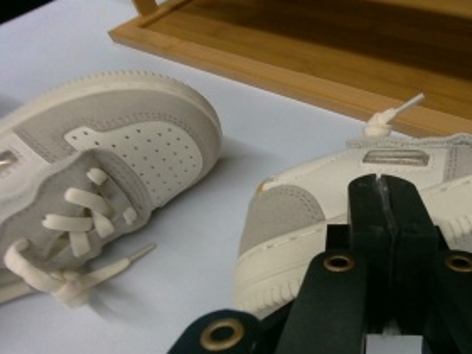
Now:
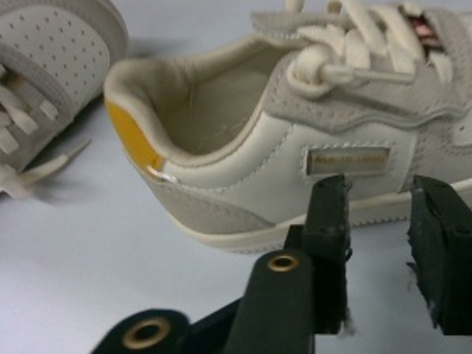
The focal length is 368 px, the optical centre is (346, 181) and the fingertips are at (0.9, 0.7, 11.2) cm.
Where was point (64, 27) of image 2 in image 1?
[172, 142]
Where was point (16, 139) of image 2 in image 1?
[90, 242]
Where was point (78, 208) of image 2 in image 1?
[127, 328]
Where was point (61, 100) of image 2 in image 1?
[143, 205]
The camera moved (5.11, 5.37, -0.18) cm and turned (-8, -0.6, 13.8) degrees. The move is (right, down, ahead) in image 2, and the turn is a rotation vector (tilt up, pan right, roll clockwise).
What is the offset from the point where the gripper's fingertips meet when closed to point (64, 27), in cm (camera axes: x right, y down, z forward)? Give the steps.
In image 1: (172, 142)
Lens distortion: small
Corrected for the turn = (172, 142) rotated by (8, 0.6, -13.8) degrees = (163, 133)
Disparity in y = 133 − 27 = 106 px
Pixels from centre = 133 − 181 = -48 px
Depth = (focal length × move down − pixels from centre × move ahead) ÷ disparity = (368 × 5.37 − (-48) × (-0.18)) ÷ 106 = (1976.16 − 8.64) ÷ 106 = 1967.52 ÷ 106 = 18.6 cm
Right of the camera ≈ -14.4 cm
Down from the camera ≈ -7.9 cm
Offset = (right, down, depth) − fingertips = (-14.4, -7.9, 18.6) − (0.9, 0.7, 11.2) = (-15.3, -8.6, 7.4) cm
Is that point where the fingertips would close? no
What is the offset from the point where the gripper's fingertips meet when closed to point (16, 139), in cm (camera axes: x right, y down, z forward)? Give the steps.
In image 1: (90, 242)
Lens distortion: small
Corrected for the turn = (90, 242) rotated by (8, 0.6, -13.8) degrees = (117, 247)
Disparity in y = 247 − 139 = 108 px
Pixels from centre = 247 − 181 = 66 px
Depth = (focal length × move down − pixels from centre × move ahead) ÷ disparity = (368 × 5.37 − 66 × (-0.18)) ÷ 108 = (1976.16 − (-11.88)) ÷ 108 = 1988.04 ÷ 108 = 18.4 cm
Right of the camera ≈ -16.7 cm
Down from the camera ≈ -2.2 cm
Offset = (right, down, depth) − fingertips = (-16.7, -2.2, 18.4) − (0.9, 0.7, 11.2) = (-17.6, -2.9, 7.2) cm
Is that point where the fingertips would close? no
